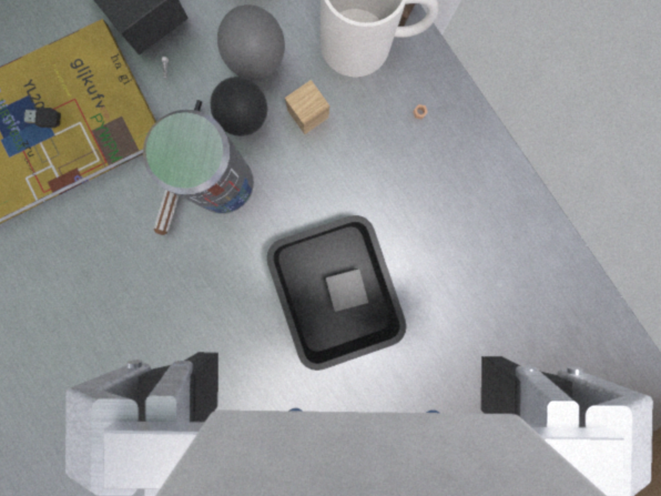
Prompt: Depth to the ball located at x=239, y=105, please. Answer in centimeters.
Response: It's 36.2 cm away.

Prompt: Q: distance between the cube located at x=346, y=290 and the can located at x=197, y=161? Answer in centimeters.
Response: That's roughly 17.9 cm.

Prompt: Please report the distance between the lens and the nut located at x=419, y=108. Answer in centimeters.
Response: Approximately 42.1 cm.

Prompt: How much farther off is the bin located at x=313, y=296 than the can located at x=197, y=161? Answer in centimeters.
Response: by 11.7 cm

